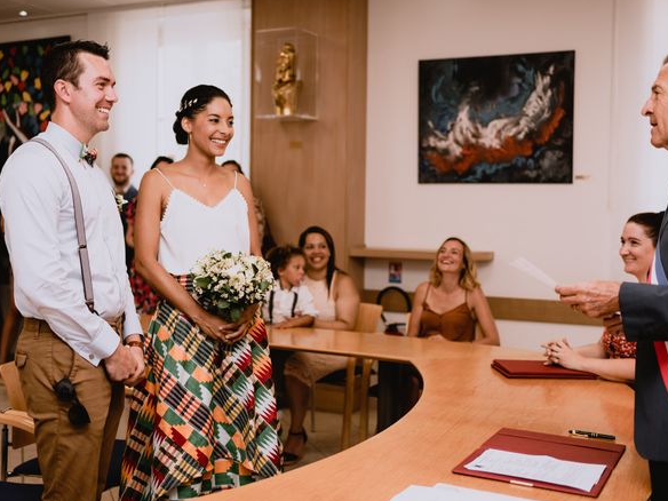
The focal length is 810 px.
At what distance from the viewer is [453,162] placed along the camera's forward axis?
657 cm

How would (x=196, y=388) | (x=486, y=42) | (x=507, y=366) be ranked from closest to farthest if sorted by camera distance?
(x=196, y=388) → (x=507, y=366) → (x=486, y=42)

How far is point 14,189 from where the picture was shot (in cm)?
223

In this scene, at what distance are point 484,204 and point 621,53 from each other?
1.50 metres

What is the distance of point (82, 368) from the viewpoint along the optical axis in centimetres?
234

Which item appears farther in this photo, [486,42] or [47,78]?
[486,42]

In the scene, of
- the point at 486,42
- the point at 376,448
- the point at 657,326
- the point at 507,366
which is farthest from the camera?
the point at 486,42

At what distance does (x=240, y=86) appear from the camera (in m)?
7.34

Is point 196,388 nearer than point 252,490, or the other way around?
point 252,490

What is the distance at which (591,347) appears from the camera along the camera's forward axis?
354cm

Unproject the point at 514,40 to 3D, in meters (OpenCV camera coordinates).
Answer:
(1.40, -1.64, 6.33)

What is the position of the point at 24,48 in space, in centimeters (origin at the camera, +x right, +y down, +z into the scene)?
(-317, -207, 827)

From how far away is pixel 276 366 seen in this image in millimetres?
5305

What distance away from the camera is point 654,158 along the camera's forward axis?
578 cm

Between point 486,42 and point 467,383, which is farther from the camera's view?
point 486,42

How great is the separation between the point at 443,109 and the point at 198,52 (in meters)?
2.47

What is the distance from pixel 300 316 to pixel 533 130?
7.94 ft

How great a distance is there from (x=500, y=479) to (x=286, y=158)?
5.12 m

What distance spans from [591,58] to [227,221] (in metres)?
4.06

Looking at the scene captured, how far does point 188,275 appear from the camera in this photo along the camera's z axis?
2946mm

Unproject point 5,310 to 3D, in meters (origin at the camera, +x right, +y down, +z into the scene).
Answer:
(-3.41, 0.62, 8.37)

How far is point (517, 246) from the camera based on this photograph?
640 cm

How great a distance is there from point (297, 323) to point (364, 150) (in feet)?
7.49
